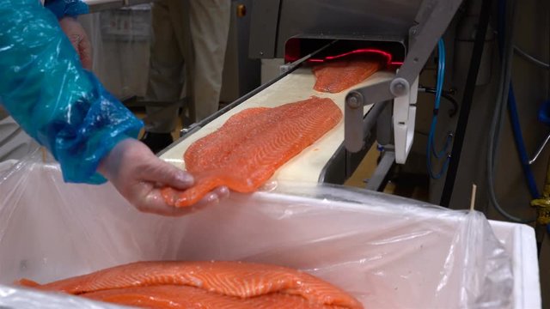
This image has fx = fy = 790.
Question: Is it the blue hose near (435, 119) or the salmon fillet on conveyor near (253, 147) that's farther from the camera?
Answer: blue hose

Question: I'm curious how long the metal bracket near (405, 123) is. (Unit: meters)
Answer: 0.16

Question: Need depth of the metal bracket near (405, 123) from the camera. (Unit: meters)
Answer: 1.46

